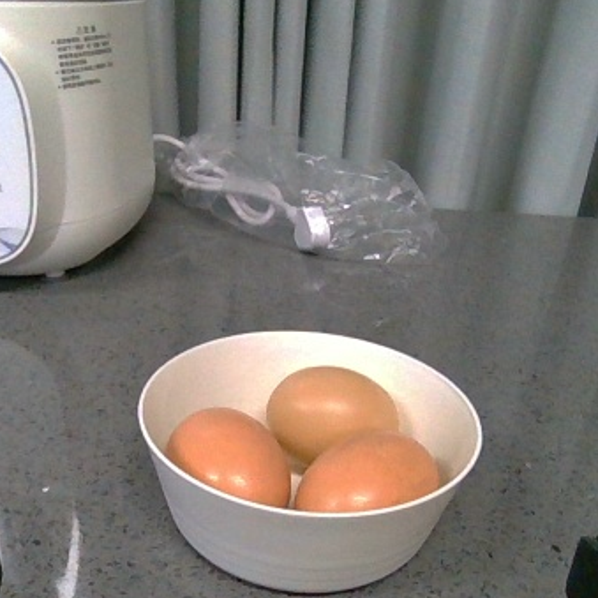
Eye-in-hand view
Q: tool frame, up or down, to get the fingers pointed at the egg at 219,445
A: down
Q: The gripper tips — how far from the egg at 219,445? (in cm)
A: 13.9
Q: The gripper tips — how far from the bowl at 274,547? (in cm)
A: 12.1
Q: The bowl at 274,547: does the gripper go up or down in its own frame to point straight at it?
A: down
